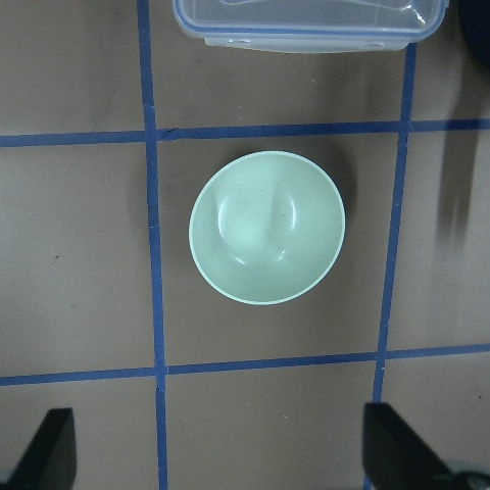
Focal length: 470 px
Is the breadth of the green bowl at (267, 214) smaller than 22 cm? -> yes
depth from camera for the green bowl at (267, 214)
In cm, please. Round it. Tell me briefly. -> 45 cm or so.
